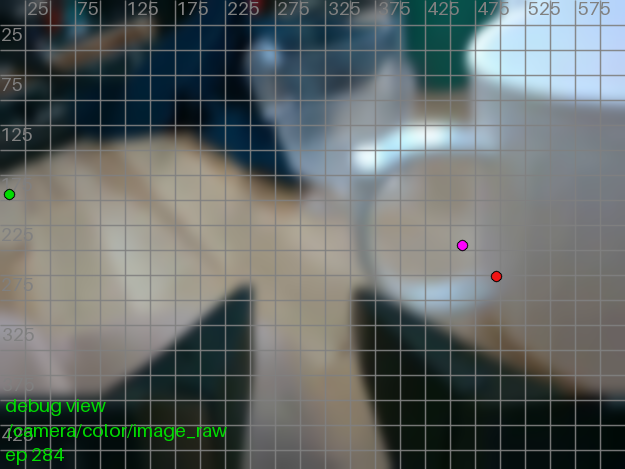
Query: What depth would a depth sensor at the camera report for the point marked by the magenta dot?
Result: 185 mm
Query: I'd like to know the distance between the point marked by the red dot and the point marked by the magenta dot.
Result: 64 mm
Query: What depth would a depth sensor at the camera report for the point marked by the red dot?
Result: 122 mm
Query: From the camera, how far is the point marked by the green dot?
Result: 365 mm
